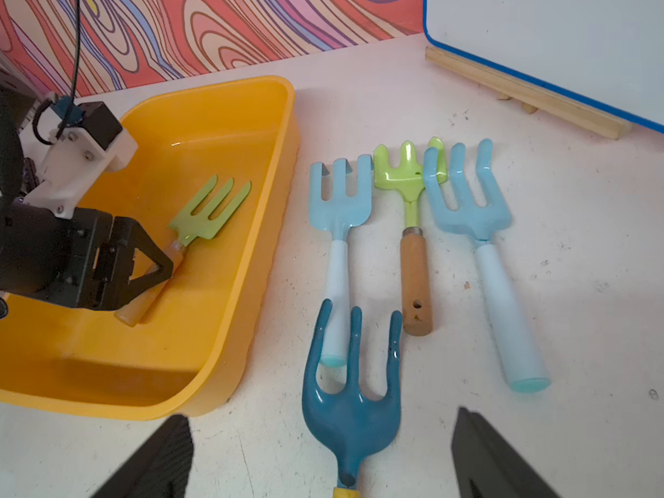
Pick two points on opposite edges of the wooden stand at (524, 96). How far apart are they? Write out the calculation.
Physical size ≈ 22.0 cm
Edges: (426, 58), (623, 134)
Apparent size = √((623 − 426)² + (134 − 58)²) = 211 px
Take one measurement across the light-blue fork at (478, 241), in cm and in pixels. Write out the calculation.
Physical size ≈ 20.8 cm
Edges: (453, 146), (518, 392)
Apparent size = √((518 − 453)² + (392 − 146)²) = 254 px
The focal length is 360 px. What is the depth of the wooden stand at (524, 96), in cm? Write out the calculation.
Depth = focal length × physical size / apparent size = 360 × 22.0 / 211 = 37.5 cm
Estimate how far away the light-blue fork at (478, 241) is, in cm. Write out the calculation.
Depth = focal length × physical size / apparent size = 360 × 20.8 / 254 = 29.5 cm
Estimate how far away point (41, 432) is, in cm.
33.0
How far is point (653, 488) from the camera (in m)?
0.208
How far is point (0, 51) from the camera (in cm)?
71.6
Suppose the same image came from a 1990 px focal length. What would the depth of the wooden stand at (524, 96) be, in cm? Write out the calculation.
Depth = focal length × physical size / apparent size = 1990 × 22.0 / 211 = 207.5 cm
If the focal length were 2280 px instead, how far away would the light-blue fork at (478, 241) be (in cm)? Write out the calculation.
Depth = focal length × physical size / apparent size = 2280 × 20.8 / 254 = 186.7 cm
